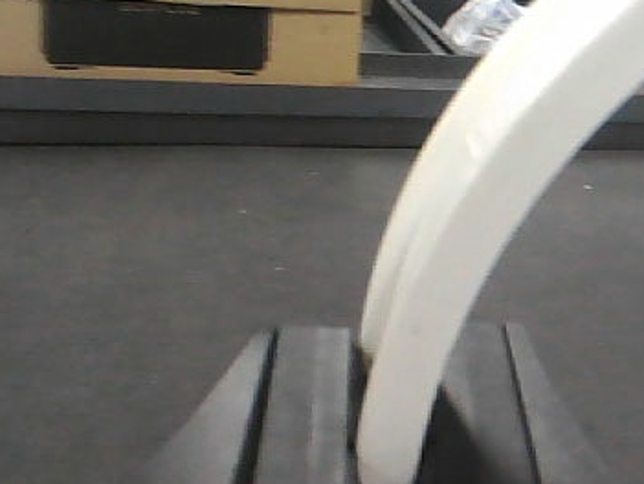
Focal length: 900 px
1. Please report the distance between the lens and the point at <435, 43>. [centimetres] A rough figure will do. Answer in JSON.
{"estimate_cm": 161}
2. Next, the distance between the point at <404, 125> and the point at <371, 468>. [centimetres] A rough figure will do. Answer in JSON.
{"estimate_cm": 96}
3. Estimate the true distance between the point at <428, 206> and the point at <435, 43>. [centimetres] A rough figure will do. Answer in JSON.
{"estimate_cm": 157}
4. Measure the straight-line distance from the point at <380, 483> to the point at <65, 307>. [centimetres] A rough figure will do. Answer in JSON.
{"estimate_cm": 66}
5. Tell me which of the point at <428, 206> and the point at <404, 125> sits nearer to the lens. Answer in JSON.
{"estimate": "point at <428, 206>"}
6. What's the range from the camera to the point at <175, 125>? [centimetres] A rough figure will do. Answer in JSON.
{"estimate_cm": 99}
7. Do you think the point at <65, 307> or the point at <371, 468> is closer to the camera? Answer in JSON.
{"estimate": "point at <371, 468>"}
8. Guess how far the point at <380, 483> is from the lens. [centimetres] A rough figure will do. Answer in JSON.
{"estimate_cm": 9}
